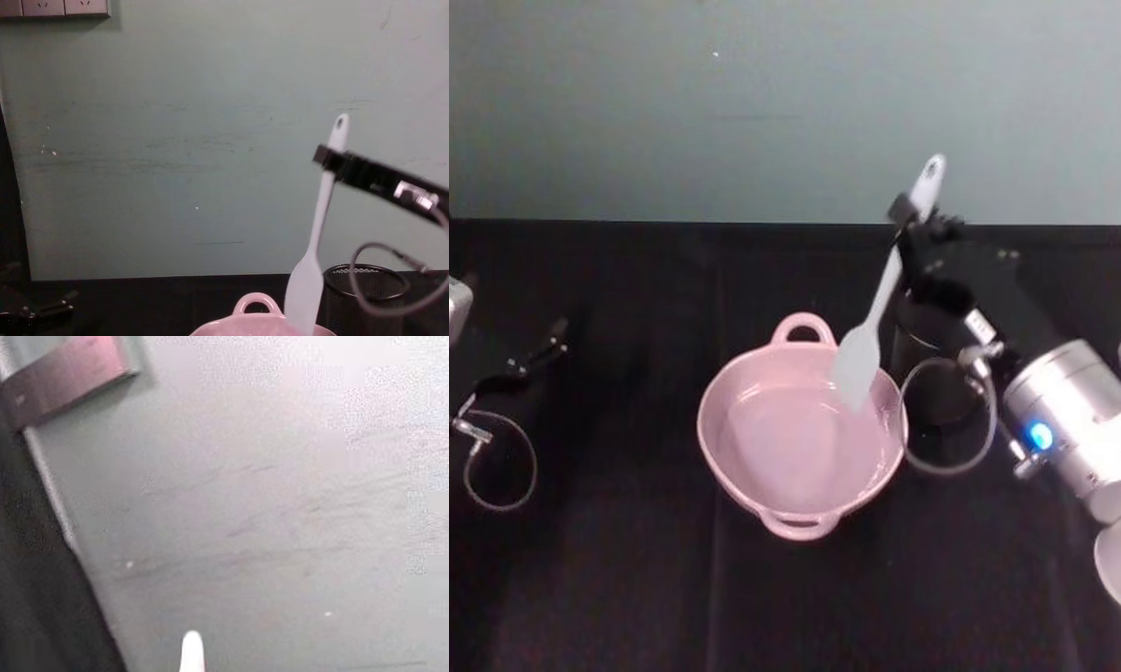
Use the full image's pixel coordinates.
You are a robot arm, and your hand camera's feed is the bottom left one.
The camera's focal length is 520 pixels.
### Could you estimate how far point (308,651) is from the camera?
81.9 cm.

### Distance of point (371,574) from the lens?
75.3 cm.

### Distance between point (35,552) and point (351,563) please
53.9 cm.

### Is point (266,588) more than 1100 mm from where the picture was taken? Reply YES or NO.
NO.

